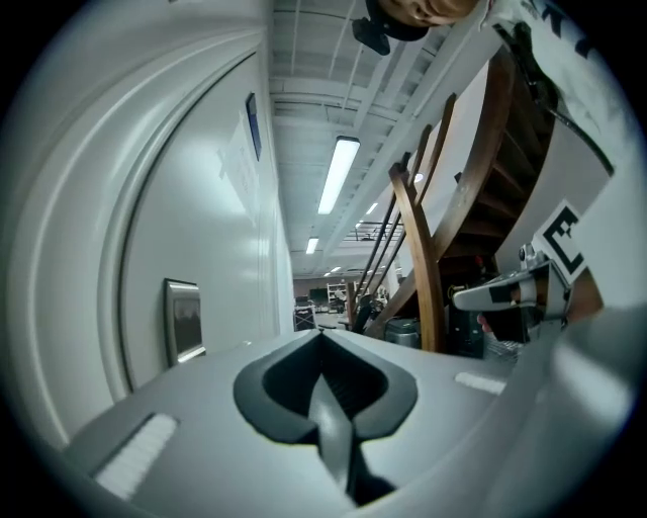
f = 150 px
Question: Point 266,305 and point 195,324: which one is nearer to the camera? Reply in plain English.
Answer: From the camera's viewpoint, the closer of point 266,305 and point 195,324 is point 195,324.

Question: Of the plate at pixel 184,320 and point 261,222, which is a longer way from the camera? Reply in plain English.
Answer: Of the plate at pixel 184,320 and point 261,222, the one sitting further away is point 261,222.

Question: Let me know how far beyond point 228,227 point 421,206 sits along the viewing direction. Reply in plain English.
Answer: From the viewpoint, point 421,206 is farther than point 228,227 by approximately 85 centimetres.

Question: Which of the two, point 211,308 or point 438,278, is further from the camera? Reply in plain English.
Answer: In this photo, of point 211,308 and point 438,278, the more distant one is point 438,278.

